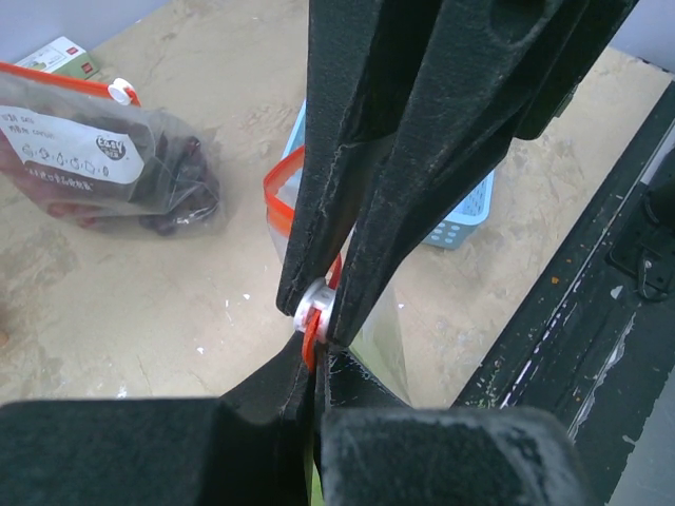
> Which is nearer to the camera, would you say: the point at (341, 160) or the labelled pouch located at (107, 159)?
The point at (341, 160)
> Give me the direct distance from the point at (469, 280) to the labelled pouch located at (107, 159). Use mm. No need to be exact.
363 mm
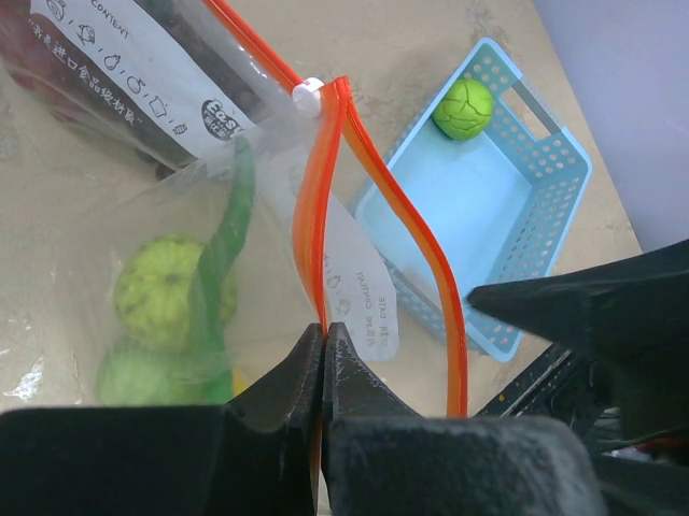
> Which is nearer to the camera, would you say: the basket located at (506, 226) or the point at (672, 417)?
The point at (672, 417)
> Give me the direct distance from the point at (534, 226) to the basket located at (506, 226). Use mm. No need to be exact.
40 mm
